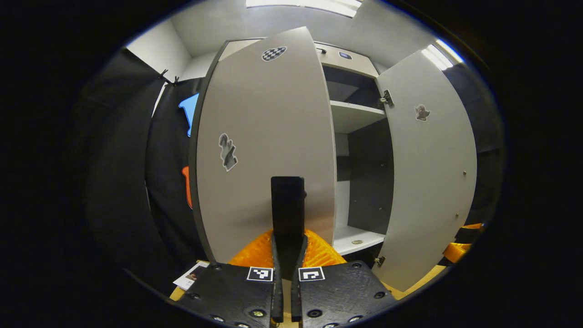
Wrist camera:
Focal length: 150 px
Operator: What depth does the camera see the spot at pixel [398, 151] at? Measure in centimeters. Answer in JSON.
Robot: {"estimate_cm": 28.7}
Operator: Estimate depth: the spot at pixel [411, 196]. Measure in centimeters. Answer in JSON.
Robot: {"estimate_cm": 24.7}
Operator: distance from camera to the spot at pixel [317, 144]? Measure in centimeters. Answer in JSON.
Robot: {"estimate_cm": 20.4}
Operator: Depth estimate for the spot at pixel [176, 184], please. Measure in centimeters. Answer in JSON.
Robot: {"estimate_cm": 52.0}
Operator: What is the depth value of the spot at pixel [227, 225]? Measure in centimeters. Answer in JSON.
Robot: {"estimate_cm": 21.1}
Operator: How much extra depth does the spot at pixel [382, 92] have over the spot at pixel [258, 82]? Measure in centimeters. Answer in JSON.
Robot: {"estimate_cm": 8.5}
